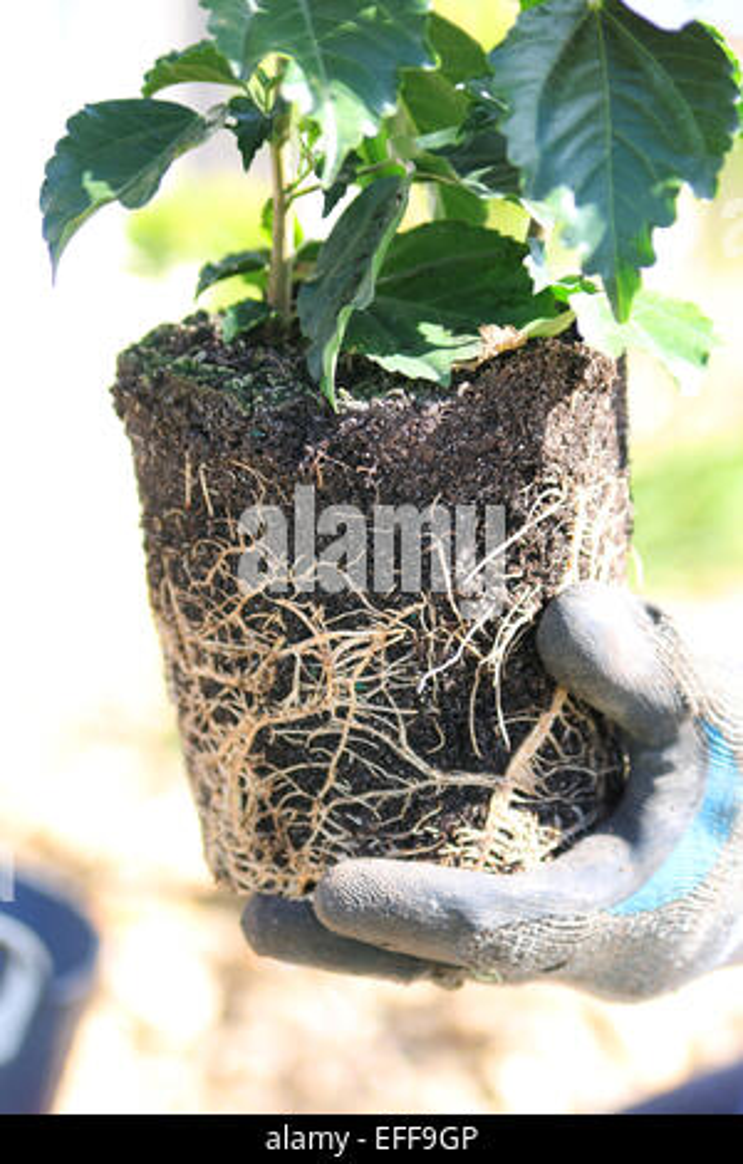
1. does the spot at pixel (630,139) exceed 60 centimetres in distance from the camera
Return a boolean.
False
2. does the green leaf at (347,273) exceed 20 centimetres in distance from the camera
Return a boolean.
True
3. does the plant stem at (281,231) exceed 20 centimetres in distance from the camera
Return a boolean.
True
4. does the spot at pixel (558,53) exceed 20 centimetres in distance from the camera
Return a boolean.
True
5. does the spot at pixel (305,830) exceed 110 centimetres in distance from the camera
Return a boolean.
False
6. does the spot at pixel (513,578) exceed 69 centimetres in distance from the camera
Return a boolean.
False
